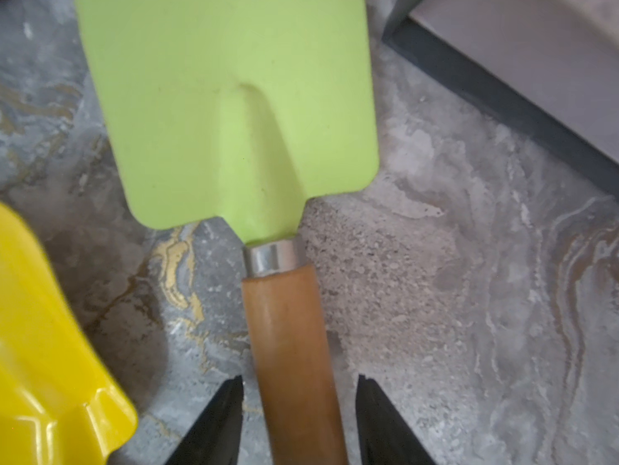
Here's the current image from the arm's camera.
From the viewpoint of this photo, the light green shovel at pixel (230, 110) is 8 cm away.
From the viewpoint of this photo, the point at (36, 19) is 7 cm away.
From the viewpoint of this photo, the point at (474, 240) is 11 cm away.
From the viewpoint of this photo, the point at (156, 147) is 8 cm away.
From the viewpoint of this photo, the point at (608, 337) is 13 cm away.
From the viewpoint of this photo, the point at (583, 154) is 10 cm away.
